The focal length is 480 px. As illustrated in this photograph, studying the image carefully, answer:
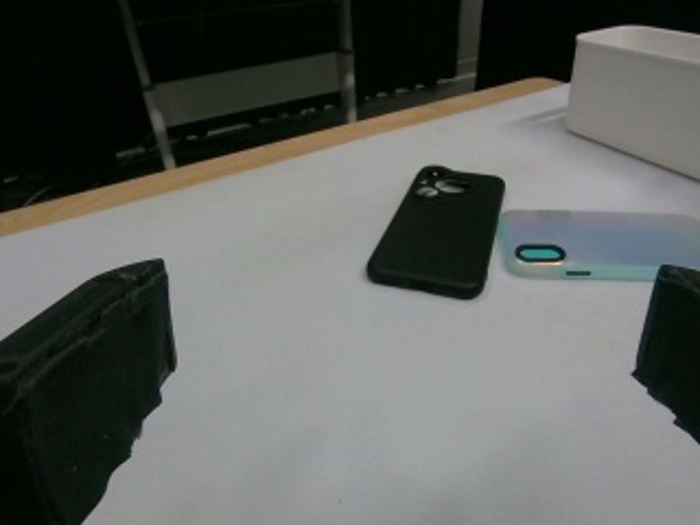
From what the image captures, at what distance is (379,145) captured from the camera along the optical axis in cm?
50.5

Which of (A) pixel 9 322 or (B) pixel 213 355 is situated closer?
(B) pixel 213 355

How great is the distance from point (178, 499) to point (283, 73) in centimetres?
179.6

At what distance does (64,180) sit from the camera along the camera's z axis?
67.52 inches

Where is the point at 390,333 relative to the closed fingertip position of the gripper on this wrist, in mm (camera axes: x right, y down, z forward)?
(11, 34, 163)

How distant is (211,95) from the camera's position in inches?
66.96

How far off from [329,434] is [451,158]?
12.79 inches

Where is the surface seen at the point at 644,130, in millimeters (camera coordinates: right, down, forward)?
(271, -122, 429)

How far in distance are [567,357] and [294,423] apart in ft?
0.490

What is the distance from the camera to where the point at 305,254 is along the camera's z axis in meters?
0.347

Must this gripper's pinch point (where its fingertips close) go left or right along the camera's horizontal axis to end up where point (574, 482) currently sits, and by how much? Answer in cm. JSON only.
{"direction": "right", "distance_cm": 8.3}

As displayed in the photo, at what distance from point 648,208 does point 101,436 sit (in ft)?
1.374

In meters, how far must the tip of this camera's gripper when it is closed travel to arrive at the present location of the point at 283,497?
0.133

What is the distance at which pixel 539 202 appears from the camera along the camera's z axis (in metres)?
0.392

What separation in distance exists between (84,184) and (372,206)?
1.653 m

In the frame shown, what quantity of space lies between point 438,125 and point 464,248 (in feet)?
0.871

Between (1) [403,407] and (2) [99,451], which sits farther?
(1) [403,407]

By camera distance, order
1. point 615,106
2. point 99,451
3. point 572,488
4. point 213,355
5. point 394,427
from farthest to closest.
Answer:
point 615,106 → point 213,355 → point 394,427 → point 572,488 → point 99,451

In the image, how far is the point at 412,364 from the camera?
0.841 feet

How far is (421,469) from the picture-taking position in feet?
0.678

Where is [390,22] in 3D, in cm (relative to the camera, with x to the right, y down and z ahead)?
(20.3, -119.9, 236.6)

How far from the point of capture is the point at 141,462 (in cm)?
21.7

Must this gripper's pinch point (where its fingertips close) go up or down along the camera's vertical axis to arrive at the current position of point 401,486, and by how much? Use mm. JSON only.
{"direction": "down", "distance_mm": 88}

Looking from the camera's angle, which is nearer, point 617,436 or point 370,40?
point 617,436

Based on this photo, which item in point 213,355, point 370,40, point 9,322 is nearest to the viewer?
point 213,355

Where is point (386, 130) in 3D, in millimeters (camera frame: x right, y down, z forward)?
(45, -164, 588)

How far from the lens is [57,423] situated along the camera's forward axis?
6.3 cm
